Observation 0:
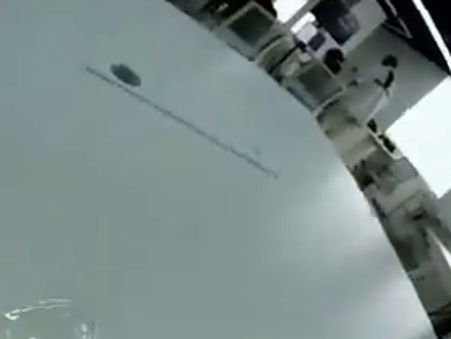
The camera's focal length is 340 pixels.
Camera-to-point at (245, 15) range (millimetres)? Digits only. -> 2288
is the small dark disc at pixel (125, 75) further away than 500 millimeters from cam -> no
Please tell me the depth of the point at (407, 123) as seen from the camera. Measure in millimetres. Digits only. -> 4998
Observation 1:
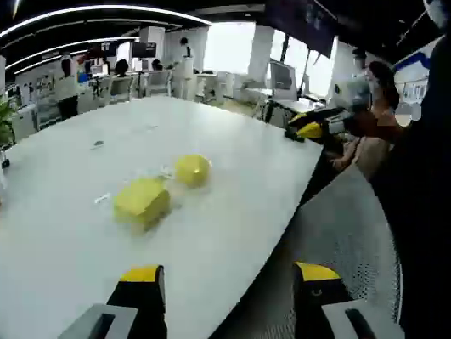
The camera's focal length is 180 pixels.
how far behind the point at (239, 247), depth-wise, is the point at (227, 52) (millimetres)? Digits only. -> 4557
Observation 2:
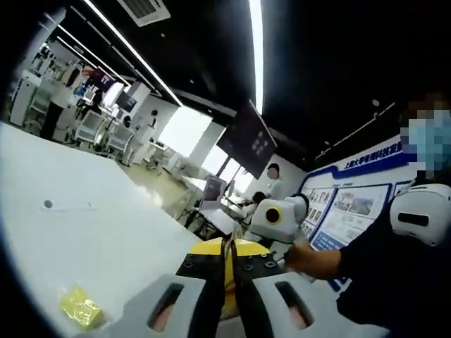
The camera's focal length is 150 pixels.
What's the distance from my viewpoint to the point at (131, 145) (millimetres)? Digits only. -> 2964
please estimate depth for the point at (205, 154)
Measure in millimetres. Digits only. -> 5117
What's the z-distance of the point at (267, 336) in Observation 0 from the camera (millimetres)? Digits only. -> 235
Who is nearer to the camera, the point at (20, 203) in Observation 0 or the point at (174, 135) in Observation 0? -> point at (20, 203) in Observation 0
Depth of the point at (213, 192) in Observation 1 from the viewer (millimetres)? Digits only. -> 419
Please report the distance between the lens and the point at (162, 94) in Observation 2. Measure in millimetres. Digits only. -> 5314
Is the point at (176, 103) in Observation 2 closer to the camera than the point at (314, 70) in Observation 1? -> no
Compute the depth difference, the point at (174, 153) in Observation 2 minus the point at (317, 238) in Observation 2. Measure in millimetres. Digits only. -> 2784
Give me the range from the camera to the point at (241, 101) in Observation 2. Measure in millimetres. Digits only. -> 3452
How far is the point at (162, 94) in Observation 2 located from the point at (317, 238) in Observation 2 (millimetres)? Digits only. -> 6904
